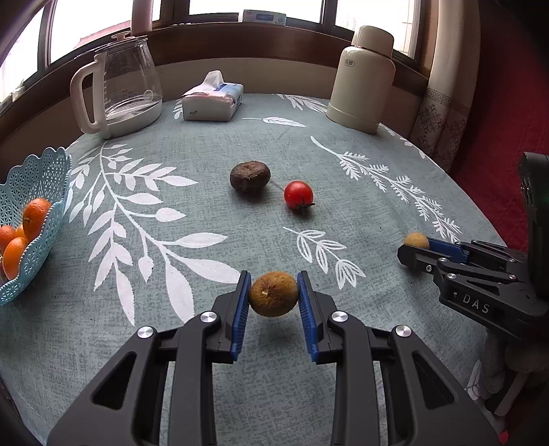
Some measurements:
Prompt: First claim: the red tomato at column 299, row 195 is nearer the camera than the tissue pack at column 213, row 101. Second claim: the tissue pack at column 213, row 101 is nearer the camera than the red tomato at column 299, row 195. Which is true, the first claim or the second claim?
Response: the first claim

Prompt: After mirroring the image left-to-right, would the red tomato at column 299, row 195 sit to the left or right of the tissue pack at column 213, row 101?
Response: left

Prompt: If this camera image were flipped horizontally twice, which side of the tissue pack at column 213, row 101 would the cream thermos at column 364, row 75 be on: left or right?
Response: right

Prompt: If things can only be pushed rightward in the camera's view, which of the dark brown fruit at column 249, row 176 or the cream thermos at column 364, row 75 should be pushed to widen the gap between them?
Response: the cream thermos

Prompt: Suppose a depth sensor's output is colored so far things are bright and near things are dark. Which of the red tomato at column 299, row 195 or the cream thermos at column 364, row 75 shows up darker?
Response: the red tomato

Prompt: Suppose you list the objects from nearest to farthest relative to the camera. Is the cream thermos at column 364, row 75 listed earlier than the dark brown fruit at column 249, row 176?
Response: no

